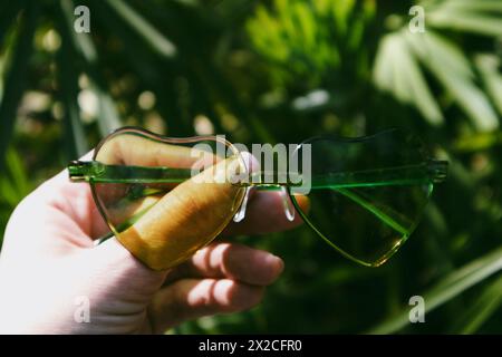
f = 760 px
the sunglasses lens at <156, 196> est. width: 2.2 inches
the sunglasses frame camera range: 12.2 inches
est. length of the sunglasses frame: 5.9 inches
